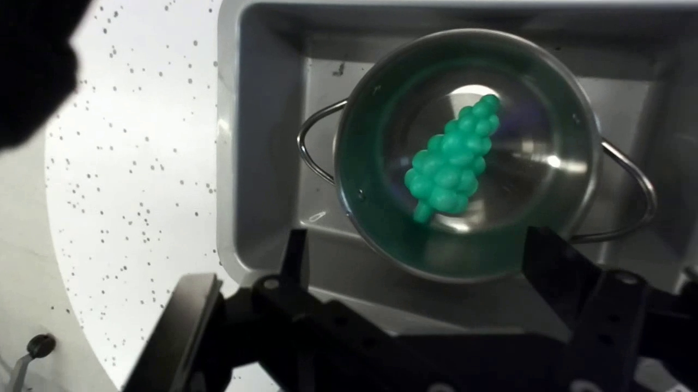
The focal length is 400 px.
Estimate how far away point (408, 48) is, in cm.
19.3
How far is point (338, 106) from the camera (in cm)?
22.3
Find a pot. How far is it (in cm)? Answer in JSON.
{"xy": [464, 64], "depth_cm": 21.8}
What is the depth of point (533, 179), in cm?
22.2
